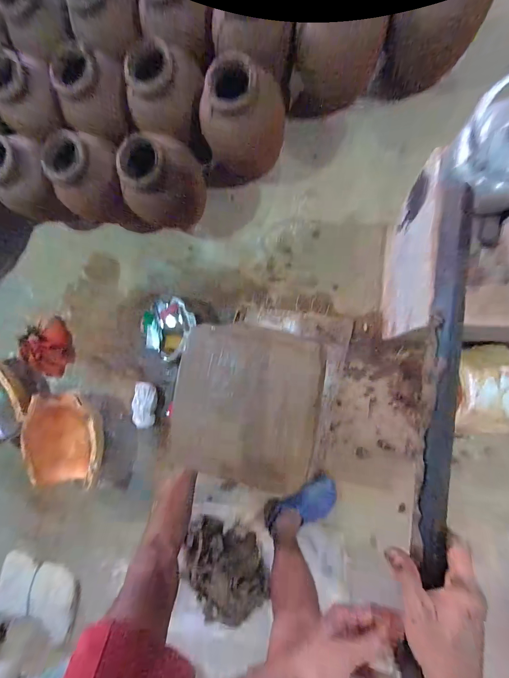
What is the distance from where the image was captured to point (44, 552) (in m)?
1.159

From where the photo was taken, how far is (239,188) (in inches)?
40.39

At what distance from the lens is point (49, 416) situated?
1.097 metres

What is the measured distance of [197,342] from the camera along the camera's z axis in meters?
0.747

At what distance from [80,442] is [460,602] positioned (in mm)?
1266

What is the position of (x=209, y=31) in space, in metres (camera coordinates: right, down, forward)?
(-0.131, -0.886, 0.848)

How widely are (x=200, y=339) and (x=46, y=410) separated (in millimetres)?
761

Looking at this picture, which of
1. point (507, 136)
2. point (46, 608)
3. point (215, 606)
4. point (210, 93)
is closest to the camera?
point (507, 136)

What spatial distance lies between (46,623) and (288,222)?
1.725m

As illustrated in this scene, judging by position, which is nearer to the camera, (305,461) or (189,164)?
(305,461)

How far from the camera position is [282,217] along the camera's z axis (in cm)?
104.1

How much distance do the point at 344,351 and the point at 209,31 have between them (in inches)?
40.61

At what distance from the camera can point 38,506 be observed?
3.801 ft

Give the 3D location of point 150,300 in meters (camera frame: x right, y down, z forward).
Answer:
(-0.379, -0.141, 1.076)

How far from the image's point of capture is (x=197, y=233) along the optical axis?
3.456 ft

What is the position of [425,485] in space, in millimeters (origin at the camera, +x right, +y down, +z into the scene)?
(190, 163, 327)

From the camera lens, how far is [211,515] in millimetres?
1009

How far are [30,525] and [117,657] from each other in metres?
1.069

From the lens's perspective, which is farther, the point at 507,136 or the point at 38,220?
the point at 38,220

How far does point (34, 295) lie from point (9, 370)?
1.024ft

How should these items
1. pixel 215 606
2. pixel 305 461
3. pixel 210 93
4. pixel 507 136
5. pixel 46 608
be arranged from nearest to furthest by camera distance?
1. pixel 507 136
2. pixel 305 461
3. pixel 210 93
4. pixel 215 606
5. pixel 46 608

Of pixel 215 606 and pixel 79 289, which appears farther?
pixel 79 289

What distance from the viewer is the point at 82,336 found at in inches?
45.47
